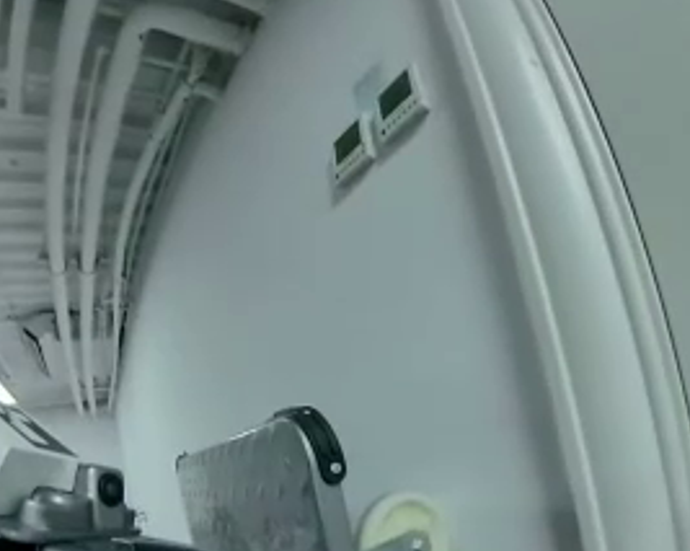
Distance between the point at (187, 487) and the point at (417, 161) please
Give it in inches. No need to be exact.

28 inches

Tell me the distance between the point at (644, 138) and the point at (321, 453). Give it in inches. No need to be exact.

16 inches

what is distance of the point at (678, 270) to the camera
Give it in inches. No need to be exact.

10 inches

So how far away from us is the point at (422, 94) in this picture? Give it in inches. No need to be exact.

20 inches

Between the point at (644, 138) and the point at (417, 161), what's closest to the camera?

The point at (644, 138)

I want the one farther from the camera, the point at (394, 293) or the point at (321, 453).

The point at (394, 293)

